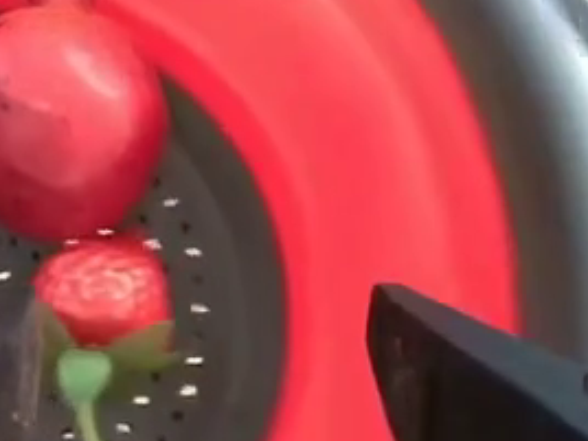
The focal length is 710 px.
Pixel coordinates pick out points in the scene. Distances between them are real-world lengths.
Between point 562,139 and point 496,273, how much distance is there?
1.00 inches

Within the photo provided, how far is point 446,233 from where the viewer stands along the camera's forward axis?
0.14 m

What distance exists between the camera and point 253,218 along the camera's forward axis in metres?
0.17

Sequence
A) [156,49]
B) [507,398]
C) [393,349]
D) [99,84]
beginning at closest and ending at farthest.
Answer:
[507,398]
[393,349]
[99,84]
[156,49]

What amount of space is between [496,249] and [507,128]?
0.02 m

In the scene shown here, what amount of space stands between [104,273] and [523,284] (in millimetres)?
77

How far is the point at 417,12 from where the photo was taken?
0.441 ft

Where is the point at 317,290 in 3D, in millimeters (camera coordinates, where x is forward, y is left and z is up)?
(155, -4, -15)

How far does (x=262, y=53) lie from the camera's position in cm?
14.9

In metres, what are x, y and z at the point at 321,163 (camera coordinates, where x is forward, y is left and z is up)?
(0.152, -0.005, 0.012)

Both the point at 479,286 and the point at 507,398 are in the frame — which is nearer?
the point at 507,398

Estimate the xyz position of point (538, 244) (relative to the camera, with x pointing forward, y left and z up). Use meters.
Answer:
(0.131, -0.040, -0.004)

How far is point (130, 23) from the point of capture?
14.8 cm

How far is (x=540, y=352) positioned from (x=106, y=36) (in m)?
0.09

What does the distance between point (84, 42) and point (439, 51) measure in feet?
0.21

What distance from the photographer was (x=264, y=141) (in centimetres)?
15.6

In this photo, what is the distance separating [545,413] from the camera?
0.239 feet

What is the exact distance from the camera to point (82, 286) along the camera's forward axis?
13.8 cm

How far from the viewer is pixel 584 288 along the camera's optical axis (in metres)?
0.13

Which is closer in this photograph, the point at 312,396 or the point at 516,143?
the point at 516,143

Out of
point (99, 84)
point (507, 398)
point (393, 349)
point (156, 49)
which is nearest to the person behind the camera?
point (507, 398)

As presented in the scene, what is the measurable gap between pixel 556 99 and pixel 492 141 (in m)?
0.01

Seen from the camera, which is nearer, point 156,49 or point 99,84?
point 99,84
